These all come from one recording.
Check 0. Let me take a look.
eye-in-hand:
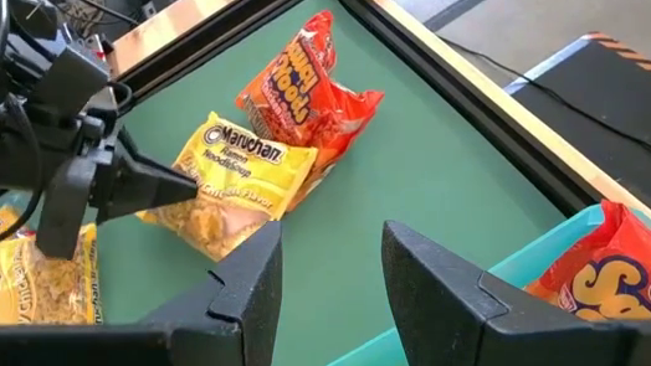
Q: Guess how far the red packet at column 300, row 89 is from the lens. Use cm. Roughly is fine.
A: 33
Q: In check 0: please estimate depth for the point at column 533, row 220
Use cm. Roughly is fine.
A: 29
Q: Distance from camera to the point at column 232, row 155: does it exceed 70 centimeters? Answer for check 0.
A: no
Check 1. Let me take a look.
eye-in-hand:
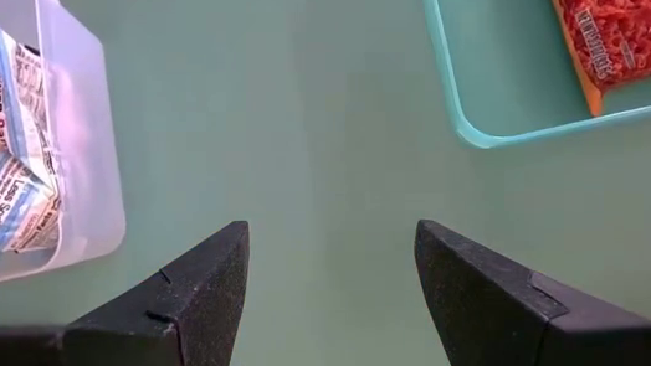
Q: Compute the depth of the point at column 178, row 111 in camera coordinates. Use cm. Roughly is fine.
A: 28
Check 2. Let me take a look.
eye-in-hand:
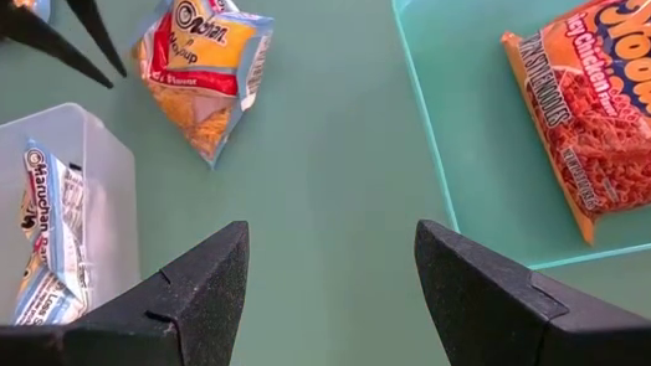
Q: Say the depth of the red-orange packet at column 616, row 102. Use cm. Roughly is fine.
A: 23
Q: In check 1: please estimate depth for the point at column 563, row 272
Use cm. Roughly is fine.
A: 23
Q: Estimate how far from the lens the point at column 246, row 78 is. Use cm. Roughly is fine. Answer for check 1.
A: 27
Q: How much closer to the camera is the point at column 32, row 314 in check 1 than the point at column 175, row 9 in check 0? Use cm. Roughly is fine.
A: 27
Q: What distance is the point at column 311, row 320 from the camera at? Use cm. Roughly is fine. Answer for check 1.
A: 25
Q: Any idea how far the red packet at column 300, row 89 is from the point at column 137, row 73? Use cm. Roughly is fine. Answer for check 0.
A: 26
